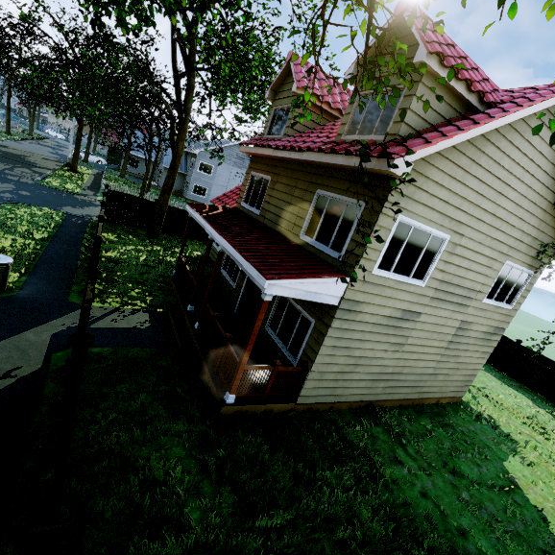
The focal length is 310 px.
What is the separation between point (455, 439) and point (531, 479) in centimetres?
217

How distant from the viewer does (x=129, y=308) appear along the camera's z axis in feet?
32.7

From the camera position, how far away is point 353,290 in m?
7.04

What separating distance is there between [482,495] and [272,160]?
11413mm

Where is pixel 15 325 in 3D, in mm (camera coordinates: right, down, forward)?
(-6540, 1193, 7482)

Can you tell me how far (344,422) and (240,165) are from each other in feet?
133

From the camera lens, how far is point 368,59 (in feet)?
17.1

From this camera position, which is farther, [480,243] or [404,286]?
[480,243]

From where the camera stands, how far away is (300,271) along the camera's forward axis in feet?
21.8

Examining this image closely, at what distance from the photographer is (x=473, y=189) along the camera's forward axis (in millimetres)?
7468

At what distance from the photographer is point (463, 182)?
23.7 feet

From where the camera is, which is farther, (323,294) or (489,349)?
(489,349)

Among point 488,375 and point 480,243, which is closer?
point 480,243

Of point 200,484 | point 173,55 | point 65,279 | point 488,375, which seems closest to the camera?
point 200,484

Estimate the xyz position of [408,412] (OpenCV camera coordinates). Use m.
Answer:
(4.22, 4.35, 9.86)

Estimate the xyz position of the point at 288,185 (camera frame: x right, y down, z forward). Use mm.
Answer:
(346, -2904, 9885)

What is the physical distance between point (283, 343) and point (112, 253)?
9722 mm

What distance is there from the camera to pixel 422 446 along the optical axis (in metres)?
8.42

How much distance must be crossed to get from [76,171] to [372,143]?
118ft

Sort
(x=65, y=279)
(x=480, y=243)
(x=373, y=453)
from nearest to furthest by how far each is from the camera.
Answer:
(x=373, y=453) < (x=480, y=243) < (x=65, y=279)

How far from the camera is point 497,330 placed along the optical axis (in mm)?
10902

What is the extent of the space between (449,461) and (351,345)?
4.26 m

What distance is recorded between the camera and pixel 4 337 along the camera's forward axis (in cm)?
696
